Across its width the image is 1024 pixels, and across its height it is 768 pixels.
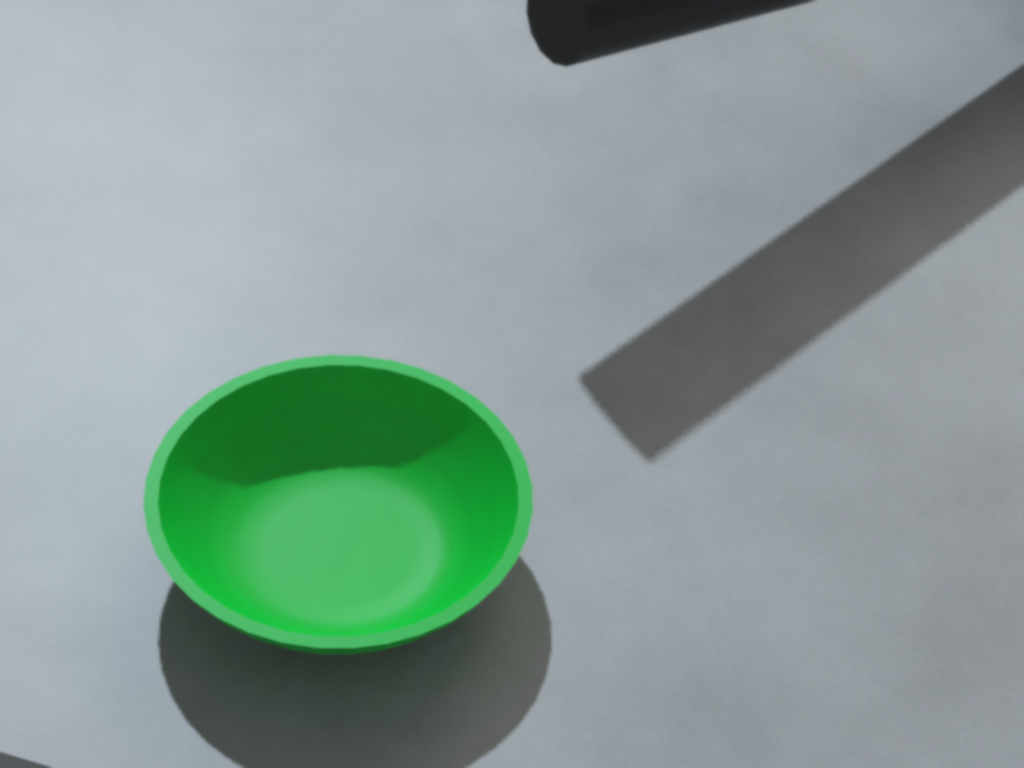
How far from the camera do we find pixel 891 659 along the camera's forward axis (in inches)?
23.70

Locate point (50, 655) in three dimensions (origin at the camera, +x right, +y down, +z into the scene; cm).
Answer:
(-9.5, 5.6, 59.3)

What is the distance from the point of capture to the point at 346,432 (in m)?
0.628

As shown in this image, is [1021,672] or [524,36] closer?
[1021,672]

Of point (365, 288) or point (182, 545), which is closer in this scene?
point (182, 545)

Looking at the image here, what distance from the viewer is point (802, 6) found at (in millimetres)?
749

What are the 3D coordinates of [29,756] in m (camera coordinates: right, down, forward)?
(-0.097, 0.075, 0.576)

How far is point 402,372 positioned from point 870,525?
0.107 meters

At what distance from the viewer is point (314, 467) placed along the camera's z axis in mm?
626

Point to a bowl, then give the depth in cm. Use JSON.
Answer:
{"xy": [338, 503], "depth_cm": 62.0}

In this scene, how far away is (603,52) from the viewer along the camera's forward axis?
641mm

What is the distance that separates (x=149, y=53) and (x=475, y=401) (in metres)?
0.161

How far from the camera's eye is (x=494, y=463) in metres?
0.613

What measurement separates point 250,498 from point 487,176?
0.397ft

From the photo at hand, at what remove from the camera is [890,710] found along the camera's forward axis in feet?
1.944

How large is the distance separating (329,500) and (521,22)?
0.569 feet

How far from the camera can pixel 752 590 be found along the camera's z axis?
0.613 metres

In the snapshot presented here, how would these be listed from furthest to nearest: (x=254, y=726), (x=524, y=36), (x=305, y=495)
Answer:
(x=524, y=36), (x=305, y=495), (x=254, y=726)
